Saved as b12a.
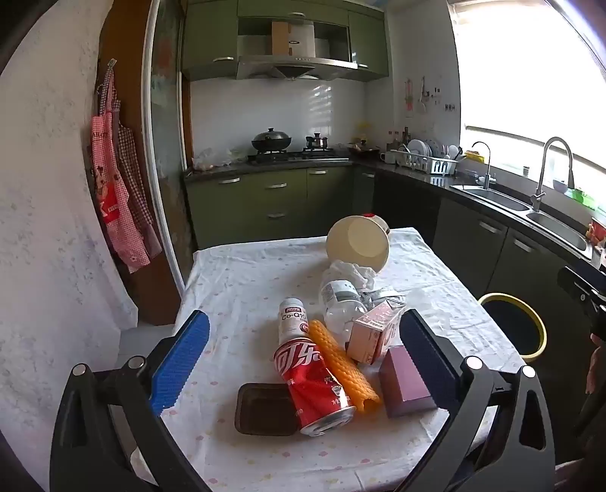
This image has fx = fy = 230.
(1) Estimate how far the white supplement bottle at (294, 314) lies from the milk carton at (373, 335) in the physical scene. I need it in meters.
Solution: 0.123 meters.
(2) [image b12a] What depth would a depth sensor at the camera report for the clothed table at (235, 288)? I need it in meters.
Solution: 0.455 meters.
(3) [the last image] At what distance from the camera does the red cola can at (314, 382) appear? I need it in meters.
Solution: 0.207 meters.
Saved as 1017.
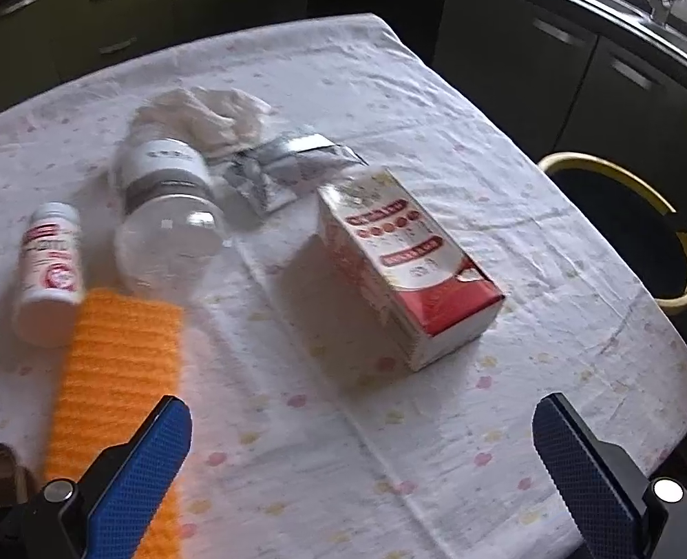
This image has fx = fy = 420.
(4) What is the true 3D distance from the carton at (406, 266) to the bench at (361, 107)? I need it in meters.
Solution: 0.220 meters.
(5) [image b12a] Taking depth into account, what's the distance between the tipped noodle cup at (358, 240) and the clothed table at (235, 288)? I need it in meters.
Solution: 0.262 meters.
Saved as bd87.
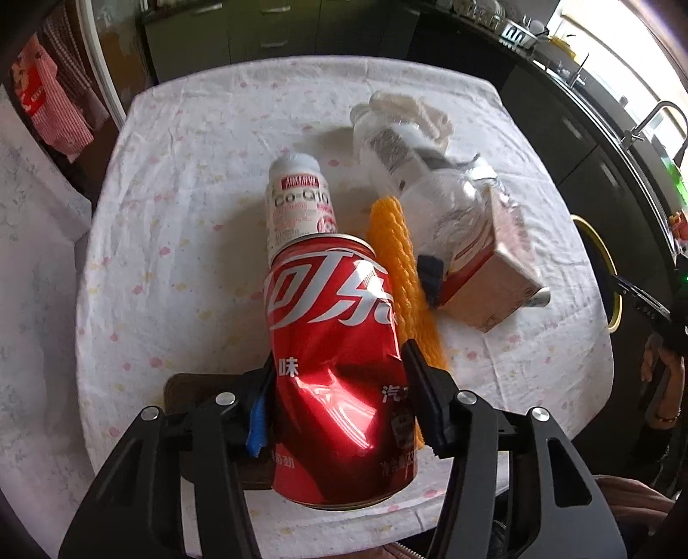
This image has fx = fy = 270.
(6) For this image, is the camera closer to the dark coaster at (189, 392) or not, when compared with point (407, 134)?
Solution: Yes.
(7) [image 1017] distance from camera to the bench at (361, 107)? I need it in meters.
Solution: 0.370 meters.
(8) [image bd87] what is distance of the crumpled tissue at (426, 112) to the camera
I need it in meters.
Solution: 0.194 meters.
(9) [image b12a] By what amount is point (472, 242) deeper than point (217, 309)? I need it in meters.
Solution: 0.419 meters.
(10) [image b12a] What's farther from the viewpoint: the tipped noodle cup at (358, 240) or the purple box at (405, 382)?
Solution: The tipped noodle cup.
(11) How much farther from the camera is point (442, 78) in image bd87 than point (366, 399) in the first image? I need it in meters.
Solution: 0.111 meters.
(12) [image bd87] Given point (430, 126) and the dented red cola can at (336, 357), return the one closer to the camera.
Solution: The dented red cola can at (336, 357).
